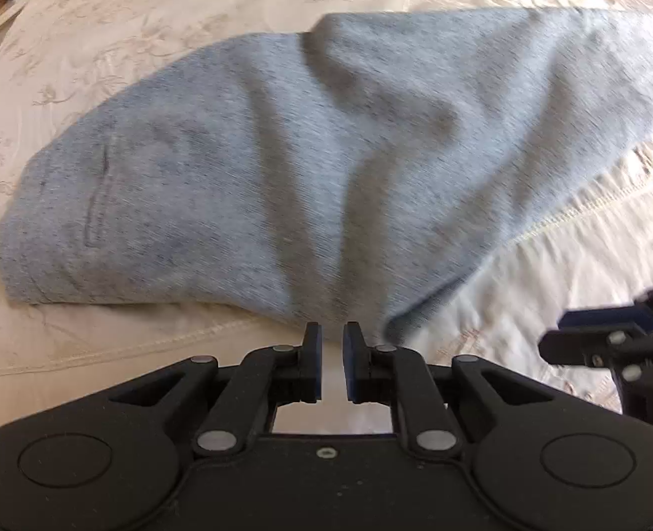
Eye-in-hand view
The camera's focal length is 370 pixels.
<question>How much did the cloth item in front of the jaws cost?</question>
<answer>I can't tell its price from the photo.</answer>
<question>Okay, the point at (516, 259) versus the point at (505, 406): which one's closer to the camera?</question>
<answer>The point at (505, 406)</answer>
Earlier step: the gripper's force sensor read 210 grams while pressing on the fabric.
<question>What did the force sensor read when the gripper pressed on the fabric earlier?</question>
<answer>210 grams</answer>
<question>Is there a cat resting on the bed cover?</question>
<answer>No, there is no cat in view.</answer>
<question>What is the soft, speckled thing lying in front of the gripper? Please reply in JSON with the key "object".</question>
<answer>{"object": "heathered grey knit garment"}</answer>
